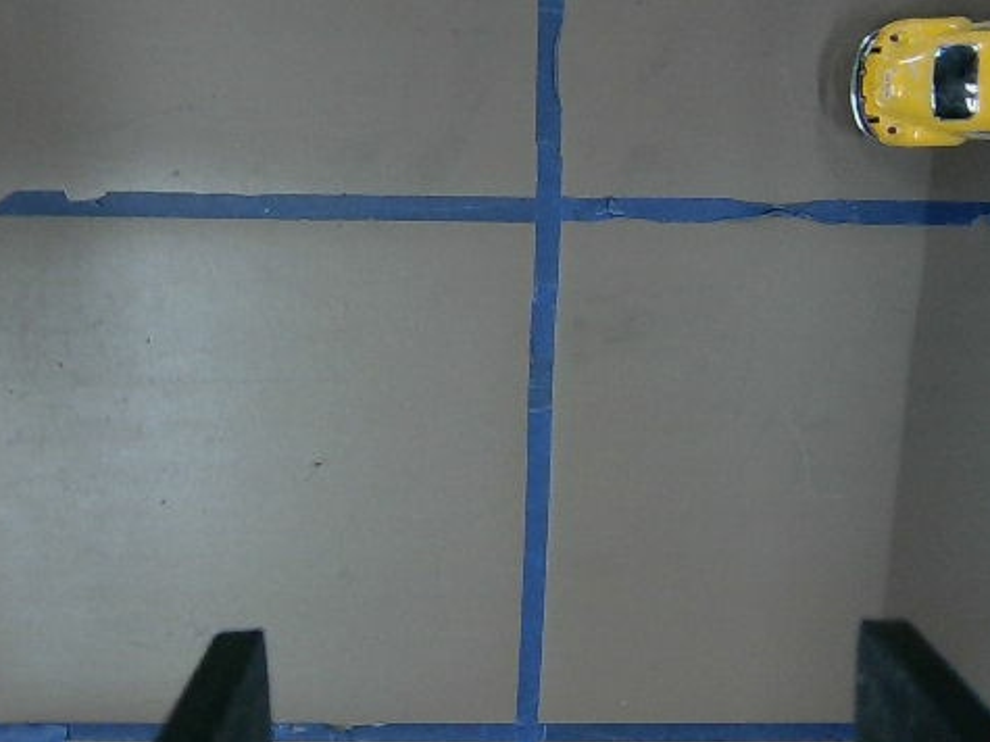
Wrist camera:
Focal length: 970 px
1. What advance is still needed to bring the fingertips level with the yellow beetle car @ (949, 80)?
20.6 centimeters forward.
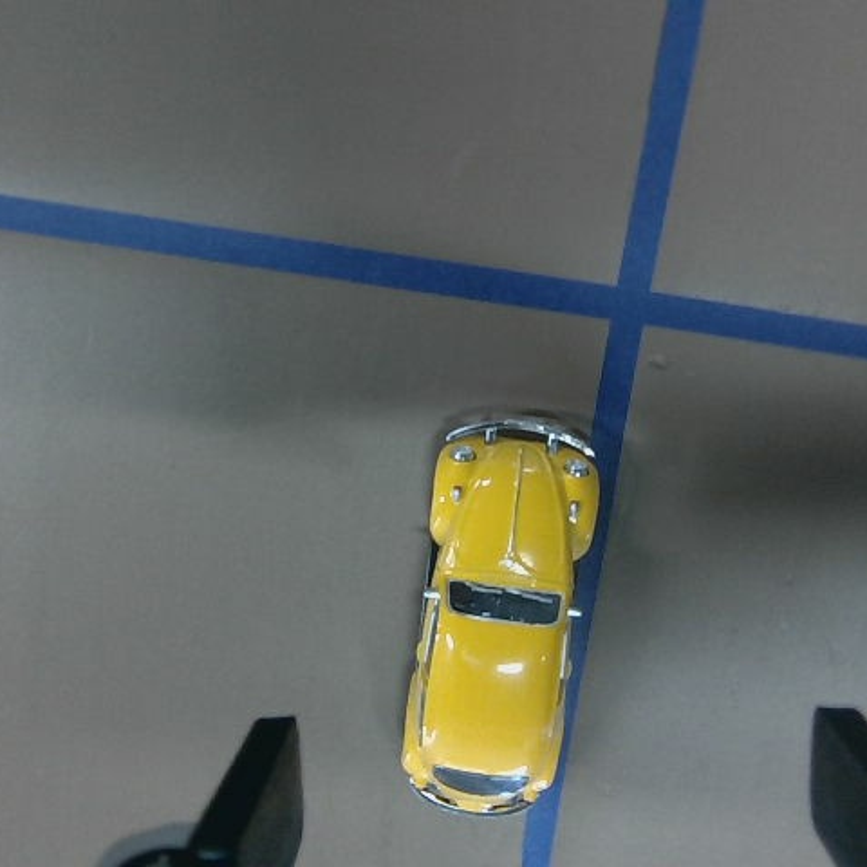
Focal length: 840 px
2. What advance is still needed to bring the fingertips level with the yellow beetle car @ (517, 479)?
7.5 centimeters forward.
